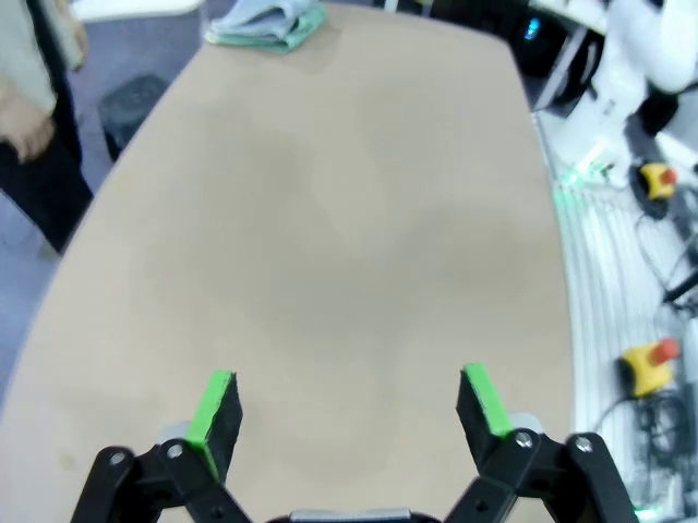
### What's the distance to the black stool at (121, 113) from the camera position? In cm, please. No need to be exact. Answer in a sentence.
It's about 115 centimetres away.

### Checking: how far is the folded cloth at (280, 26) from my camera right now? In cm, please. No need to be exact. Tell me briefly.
Close to 57 centimetres.

